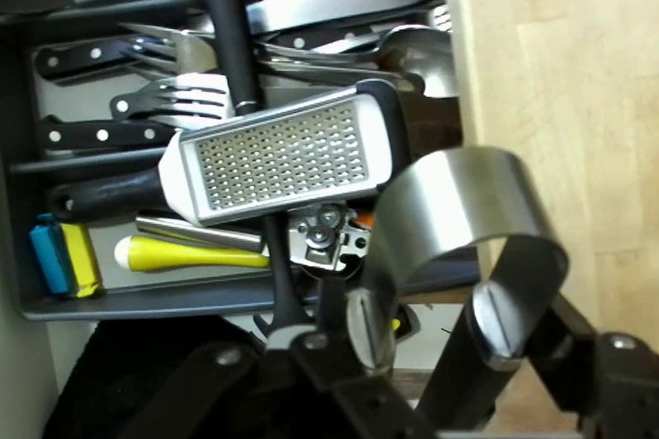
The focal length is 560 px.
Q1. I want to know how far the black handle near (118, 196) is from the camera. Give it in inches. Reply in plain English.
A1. In this image, the depth of the black handle near (118, 196) is roughly 15.7 in.

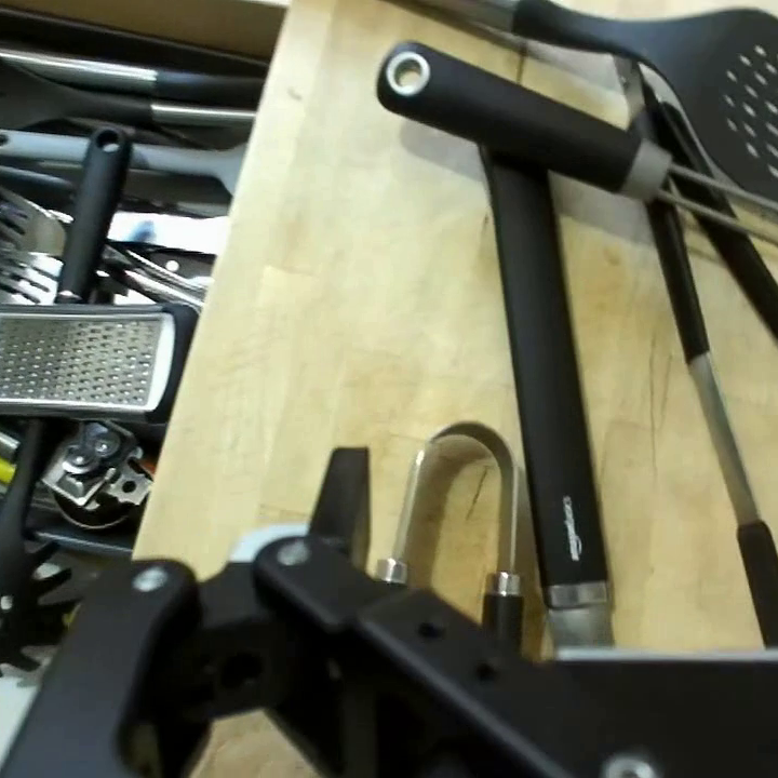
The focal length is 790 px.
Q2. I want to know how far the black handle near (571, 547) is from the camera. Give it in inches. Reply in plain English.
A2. In this image, the depth of the black handle near (571, 547) is roughly 12.4 in.

